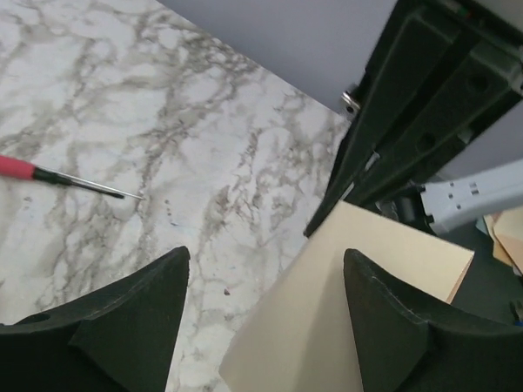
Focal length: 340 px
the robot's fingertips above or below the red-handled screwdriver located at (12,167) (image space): below
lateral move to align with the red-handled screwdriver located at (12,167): 12.7 inches left
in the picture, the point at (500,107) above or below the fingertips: above
